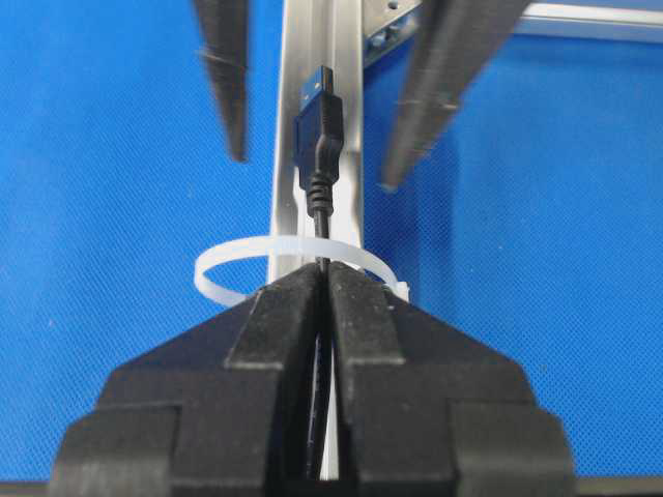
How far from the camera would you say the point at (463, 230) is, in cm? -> Depth: 24.9 cm.
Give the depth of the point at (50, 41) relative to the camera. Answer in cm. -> 28.1 cm, roughly.
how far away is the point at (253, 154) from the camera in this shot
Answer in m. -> The point at (253, 154) sits about 0.259 m away.
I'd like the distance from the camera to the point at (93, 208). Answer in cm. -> Maybe 24.5 cm.
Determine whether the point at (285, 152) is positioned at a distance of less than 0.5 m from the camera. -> yes
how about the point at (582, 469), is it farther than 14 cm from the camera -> yes
